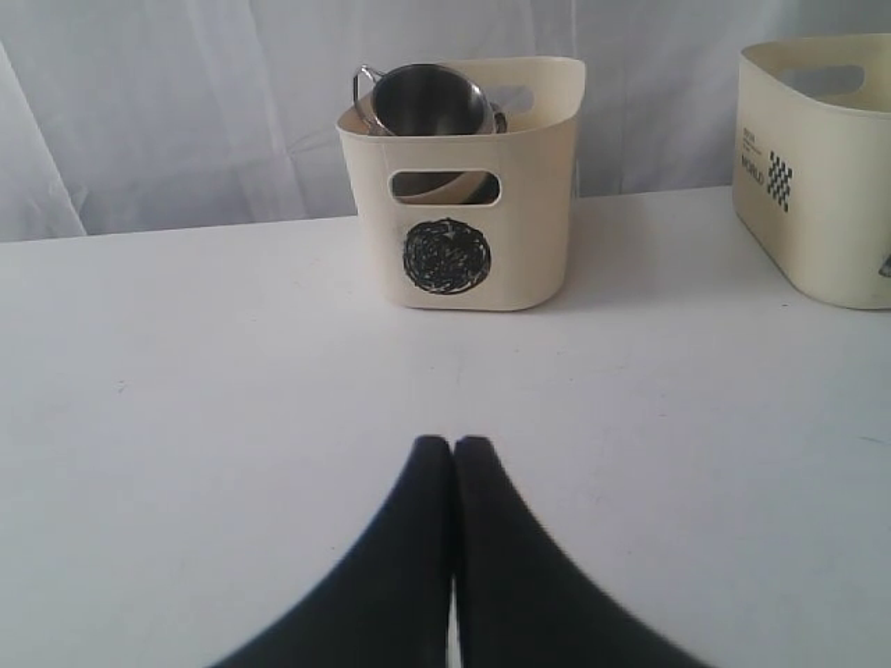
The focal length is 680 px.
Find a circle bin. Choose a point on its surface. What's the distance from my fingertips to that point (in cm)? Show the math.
Where the fingertips would meet: at (452, 486), depth ≈ 12.0 cm
Circle bin: at (493, 256), depth ≈ 49.3 cm
Forward = object depth - fingertip depth = 49.3 - 12.0 = 37.3 cm
Right of the fingertips ≈ 3.5 cm
Down from the fingertips ≈ -6.6 cm
Total distance = sqrt(forward^2 + right^2 + down^2) = sqrt(37.3^2 + 3.5^2 + (-6.6)^2) = 38.0 cm
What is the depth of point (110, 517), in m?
0.374
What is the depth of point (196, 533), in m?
0.357
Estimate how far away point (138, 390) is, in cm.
48.0
